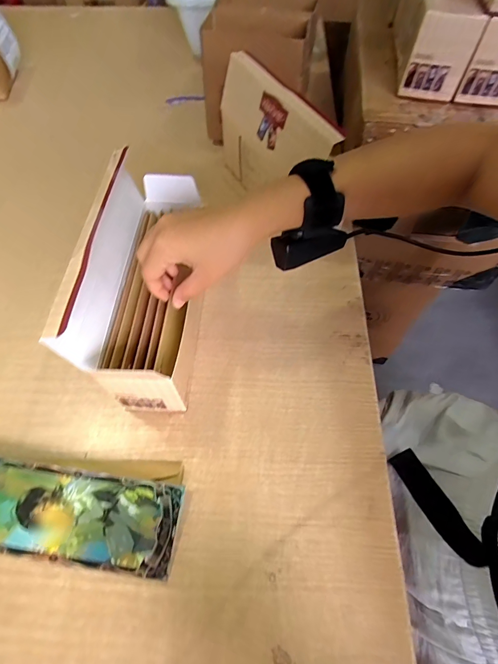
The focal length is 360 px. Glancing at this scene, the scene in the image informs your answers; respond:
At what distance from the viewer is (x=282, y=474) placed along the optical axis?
353mm

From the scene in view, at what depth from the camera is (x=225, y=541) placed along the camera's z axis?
32.2 cm

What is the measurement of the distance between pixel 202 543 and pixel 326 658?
13.3 cm

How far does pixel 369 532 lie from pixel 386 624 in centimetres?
6.7

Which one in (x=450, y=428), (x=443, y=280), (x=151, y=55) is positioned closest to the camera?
(x=450, y=428)

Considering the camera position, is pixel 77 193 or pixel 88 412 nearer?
pixel 88 412

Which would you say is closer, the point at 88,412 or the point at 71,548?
the point at 71,548

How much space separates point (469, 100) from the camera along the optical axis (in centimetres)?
47.7

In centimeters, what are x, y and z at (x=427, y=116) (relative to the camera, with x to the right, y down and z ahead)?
(23.2, -27.8, 46.7)

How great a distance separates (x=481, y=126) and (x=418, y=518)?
402mm

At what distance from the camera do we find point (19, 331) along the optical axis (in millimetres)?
444

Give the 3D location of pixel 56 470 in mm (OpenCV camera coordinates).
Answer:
(-185, 134, 339)

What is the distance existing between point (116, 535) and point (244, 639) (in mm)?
139

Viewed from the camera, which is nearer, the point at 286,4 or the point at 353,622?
the point at 353,622

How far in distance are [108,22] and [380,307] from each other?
0.952m

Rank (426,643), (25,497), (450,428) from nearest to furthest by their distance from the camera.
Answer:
(25,497)
(426,643)
(450,428)

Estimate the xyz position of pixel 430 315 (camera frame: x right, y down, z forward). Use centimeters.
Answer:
(66.7, -5.6, 131.0)

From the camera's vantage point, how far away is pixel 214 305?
18.03 inches

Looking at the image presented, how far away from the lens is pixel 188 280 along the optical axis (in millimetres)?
326

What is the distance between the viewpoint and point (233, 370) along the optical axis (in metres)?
0.412

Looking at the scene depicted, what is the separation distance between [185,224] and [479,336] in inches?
51.57

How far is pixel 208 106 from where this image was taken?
0.595m

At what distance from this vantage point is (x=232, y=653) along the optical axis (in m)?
0.282
